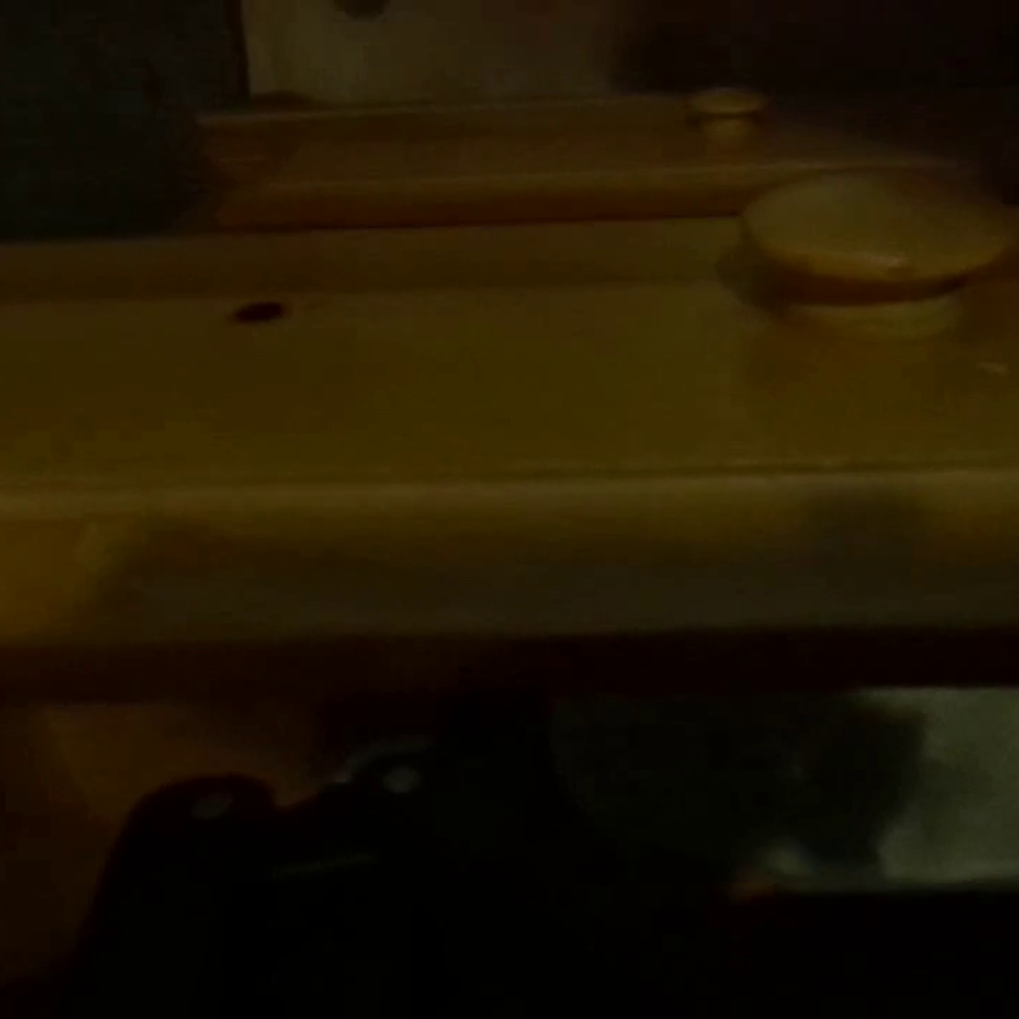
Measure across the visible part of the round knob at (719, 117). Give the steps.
Actual size: about 3.8 cm
Edges: (691, 117), (760, 117)
Apparent size = 760 - 691 = 69 px
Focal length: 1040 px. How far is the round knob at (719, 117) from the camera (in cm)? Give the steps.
Distance from the camera = focal length * actual size / apparent size = 1040 * 3.8 / 69 = 57.3 cm
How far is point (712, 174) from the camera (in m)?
0.515
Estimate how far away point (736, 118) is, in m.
0.569
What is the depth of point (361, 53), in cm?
76.8
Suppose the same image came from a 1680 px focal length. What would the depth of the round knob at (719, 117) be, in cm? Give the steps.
Distance from the camera = focal length * actual size / apparent size = 1680 * 3.8 / 69 = 92.5 cm
